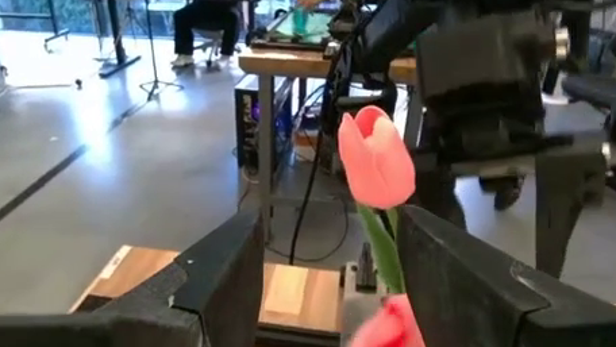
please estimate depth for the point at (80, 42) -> about 15.0ft
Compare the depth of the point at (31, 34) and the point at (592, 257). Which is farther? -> the point at (31, 34)
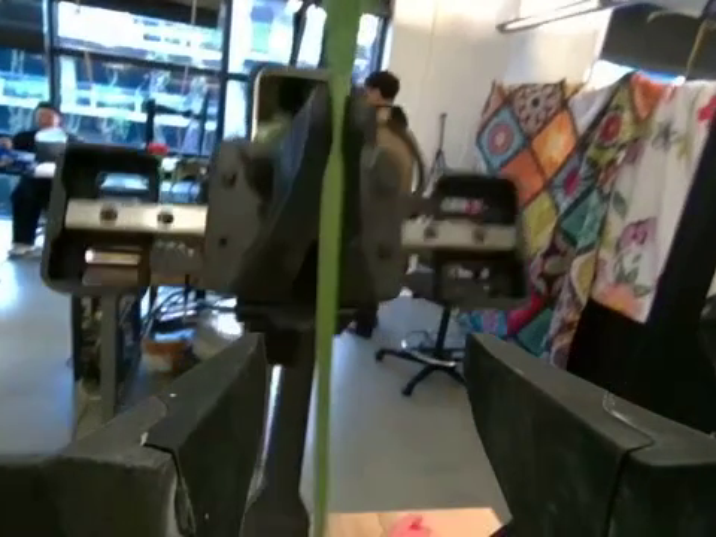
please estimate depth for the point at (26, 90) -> about 12.6ft
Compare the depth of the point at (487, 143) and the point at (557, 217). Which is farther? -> the point at (487, 143)
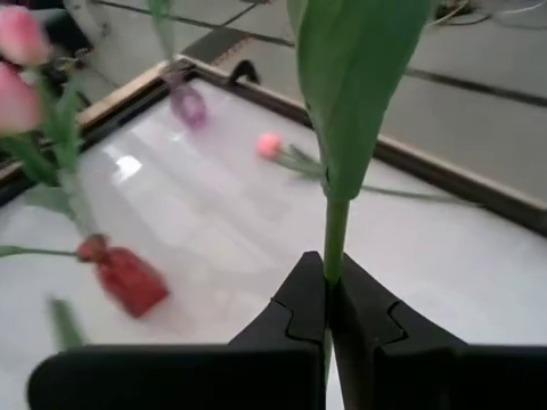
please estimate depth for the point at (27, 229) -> about 2.1ft
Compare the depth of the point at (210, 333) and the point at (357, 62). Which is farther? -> the point at (210, 333)
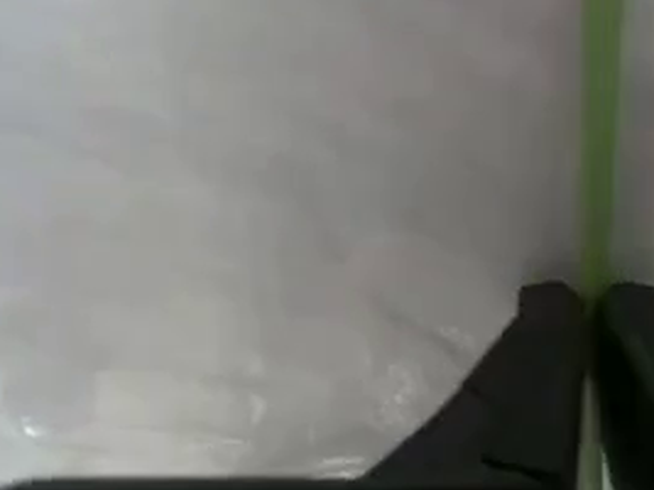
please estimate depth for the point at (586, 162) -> about 0.3ft
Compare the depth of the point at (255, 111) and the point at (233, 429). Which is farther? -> the point at (233, 429)
